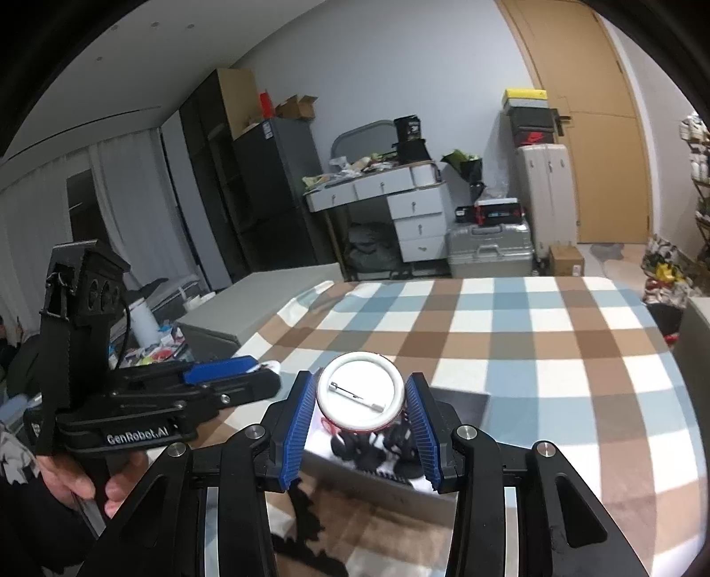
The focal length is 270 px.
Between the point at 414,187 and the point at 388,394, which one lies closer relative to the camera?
the point at 388,394

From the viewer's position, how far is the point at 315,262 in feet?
6.975

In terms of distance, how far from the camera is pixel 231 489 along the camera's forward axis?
5.2 centimetres

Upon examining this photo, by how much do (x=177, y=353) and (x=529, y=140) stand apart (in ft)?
6.630

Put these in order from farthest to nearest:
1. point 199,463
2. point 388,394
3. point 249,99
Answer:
point 249,99 > point 388,394 > point 199,463

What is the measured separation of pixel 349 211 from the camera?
88.76 inches

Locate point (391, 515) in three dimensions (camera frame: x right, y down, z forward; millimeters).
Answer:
(24, 173, 180)

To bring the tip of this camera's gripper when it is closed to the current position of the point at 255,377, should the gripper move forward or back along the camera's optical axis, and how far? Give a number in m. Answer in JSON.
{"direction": "forward", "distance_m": 0.023}

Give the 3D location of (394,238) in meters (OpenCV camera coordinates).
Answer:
(0.239, -0.526, 1.994)

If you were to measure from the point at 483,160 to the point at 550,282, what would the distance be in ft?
5.481

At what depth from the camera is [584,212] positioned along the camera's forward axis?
4.748 ft

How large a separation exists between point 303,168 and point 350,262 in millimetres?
865

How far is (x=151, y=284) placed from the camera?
1843 mm

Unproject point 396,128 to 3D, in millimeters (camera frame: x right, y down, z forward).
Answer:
(218, -1134, 1447)

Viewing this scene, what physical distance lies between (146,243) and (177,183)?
800mm

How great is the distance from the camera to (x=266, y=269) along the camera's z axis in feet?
7.996

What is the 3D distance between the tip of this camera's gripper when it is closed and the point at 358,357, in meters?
0.014

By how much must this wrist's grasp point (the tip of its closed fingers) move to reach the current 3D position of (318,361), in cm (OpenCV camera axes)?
(-6.9, 4.7, 29.4)

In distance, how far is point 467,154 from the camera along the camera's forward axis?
1.504 m

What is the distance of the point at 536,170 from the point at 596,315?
1.268 metres

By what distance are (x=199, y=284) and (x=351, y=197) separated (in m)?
1.179

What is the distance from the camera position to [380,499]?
177mm

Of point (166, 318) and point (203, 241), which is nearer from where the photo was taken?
point (166, 318)

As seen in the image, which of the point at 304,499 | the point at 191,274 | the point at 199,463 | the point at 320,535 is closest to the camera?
the point at 199,463

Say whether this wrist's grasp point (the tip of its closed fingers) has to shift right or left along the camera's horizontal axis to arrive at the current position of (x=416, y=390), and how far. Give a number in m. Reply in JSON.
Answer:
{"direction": "right", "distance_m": 0.021}

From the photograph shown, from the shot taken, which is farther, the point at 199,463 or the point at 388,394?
the point at 388,394

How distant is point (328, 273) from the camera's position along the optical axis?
27.87 inches
